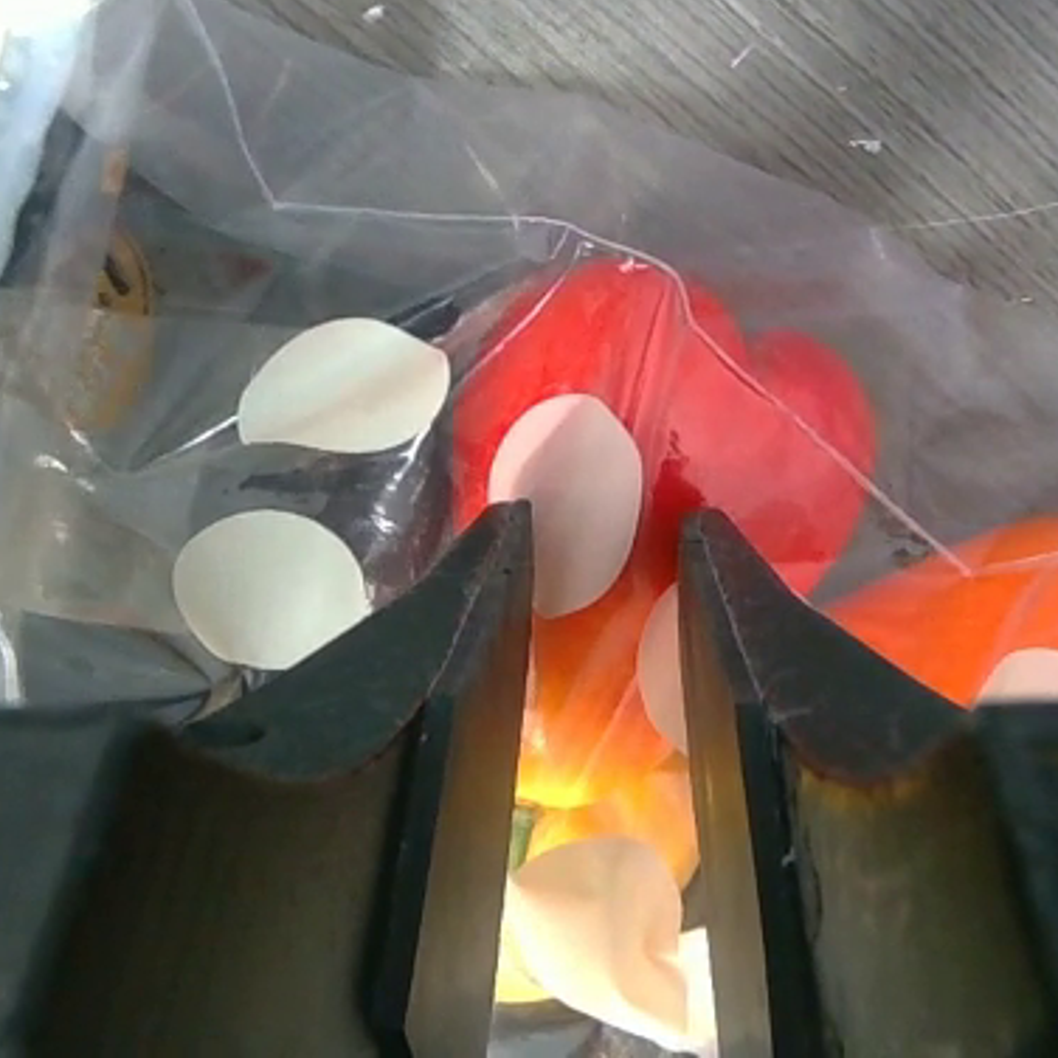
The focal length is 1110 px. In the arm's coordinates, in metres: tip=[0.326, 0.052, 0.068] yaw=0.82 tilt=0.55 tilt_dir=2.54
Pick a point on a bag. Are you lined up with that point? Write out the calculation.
Bag: pixel (372, 234)
Going straight down, the gripper lands at: (601, 527)
Gap right in the image ~ -0.048 m
Gap up in the image ~ 0.028 m
Image right, in the arm's axes = (cos(yaw), sin(yaw)) = (cos(0.82), sin(0.82)) = (0.682, 0.731)
Image up, in the arm's axes = (-sin(yaw), cos(yaw)) = (-0.731, 0.682)
Move = gap right * image right + gap up * image up = -0.048 * (0.682, 0.731) + 0.028 * (-0.731, 0.682) = (-0.053, -0.016) m
Target = tip + move = (0.326, 0.052) + (-0.053, -0.016) = (0.273, 0.036) m
Distance to move = sqrt((-0.053)**2 + (-0.016)**2) = 0.055 m
Lined up (within 0.02 m)? 0.055 >= 0.02, so no
